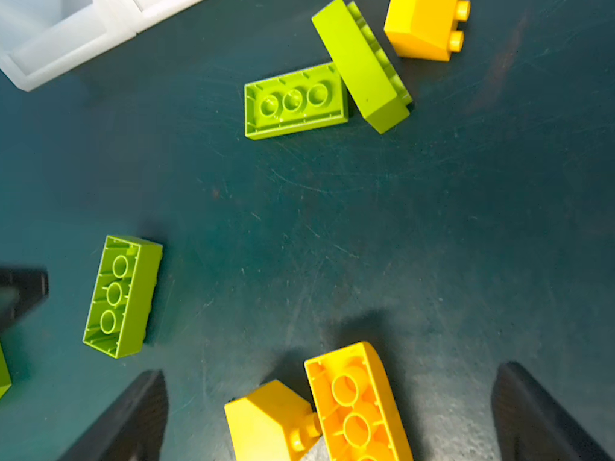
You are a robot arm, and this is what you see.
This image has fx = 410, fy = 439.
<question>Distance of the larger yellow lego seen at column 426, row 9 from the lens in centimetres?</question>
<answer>~20.2 cm</answer>
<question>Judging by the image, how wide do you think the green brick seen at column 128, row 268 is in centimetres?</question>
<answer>~3.8 cm</answer>
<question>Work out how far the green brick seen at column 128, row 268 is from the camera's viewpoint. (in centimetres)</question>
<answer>~25.8 cm</answer>
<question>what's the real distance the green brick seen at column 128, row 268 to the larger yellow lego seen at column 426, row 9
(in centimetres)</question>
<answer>~22.6 cm</answer>
